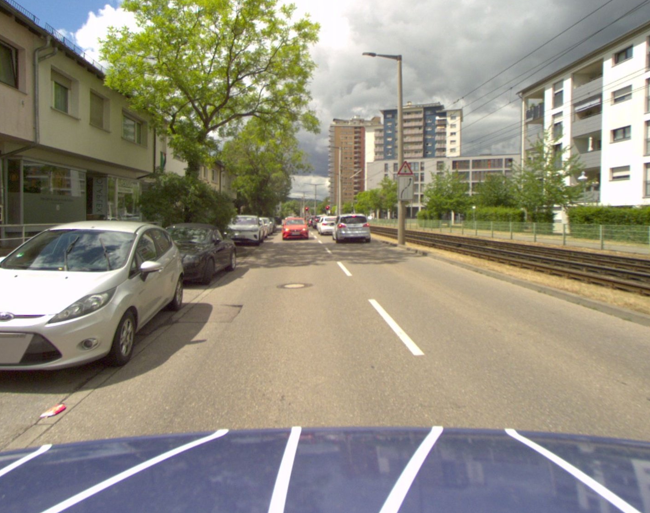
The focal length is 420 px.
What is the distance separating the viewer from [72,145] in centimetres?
1316

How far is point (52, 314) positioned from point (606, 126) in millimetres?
37309

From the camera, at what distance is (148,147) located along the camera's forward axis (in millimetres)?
20120

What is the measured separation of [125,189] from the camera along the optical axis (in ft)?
62.0

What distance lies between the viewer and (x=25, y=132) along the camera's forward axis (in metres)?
10.8

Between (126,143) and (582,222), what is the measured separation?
27102 millimetres

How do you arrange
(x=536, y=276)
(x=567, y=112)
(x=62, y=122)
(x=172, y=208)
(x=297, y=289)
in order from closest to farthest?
1. (x=297, y=289)
2. (x=536, y=276)
3. (x=62, y=122)
4. (x=172, y=208)
5. (x=567, y=112)

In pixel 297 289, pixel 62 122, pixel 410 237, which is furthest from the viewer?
pixel 410 237

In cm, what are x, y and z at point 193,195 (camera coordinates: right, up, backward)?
(-493, 227, -1503)

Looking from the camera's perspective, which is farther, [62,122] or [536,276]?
[62,122]

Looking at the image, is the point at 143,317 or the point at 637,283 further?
the point at 637,283

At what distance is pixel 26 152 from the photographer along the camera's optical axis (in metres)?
11.0

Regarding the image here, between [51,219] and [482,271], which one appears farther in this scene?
[51,219]

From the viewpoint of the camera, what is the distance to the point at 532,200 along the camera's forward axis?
1258 inches

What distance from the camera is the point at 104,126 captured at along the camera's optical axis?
51.5ft

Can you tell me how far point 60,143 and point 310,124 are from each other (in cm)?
1280

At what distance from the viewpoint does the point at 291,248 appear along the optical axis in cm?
2076

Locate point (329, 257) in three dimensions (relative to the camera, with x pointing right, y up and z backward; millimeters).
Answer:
(94, -9, -15505)

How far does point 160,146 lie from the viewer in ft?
72.3

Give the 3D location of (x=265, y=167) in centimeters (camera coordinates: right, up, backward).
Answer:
(-705, 1031, -4710)

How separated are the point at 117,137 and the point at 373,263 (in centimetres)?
1182

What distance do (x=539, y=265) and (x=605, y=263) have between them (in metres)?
1.86

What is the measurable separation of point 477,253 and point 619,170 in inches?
832
